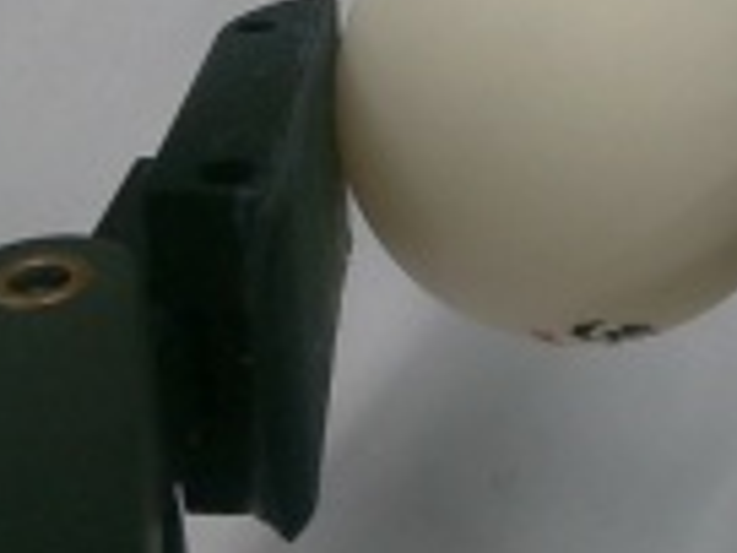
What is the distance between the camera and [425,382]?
0.484ft

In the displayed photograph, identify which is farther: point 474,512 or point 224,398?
point 474,512

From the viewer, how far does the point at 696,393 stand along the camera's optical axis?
0.492 ft

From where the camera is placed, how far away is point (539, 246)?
82mm

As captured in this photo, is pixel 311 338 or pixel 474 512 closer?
pixel 311 338

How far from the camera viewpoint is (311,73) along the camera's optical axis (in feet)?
0.310

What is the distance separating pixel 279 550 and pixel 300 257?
6.2cm

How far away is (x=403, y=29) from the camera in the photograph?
0.086 meters

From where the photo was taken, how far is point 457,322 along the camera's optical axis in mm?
151

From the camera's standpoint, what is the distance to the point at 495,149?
0.081 meters

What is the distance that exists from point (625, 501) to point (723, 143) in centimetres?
7.4

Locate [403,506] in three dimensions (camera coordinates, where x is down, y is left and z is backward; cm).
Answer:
(2.7, -0.5, -14.1)

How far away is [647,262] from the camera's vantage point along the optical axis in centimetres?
8.2

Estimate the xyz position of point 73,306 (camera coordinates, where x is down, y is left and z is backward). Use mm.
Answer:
(2, 18, -76)

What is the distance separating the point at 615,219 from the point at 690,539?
7.5cm

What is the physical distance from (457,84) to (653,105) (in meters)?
0.014

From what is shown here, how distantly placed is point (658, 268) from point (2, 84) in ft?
0.353

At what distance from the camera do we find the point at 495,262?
85mm

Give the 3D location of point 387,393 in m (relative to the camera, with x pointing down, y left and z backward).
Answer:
(0.014, -0.003, -0.147)

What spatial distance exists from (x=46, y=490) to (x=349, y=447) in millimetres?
83
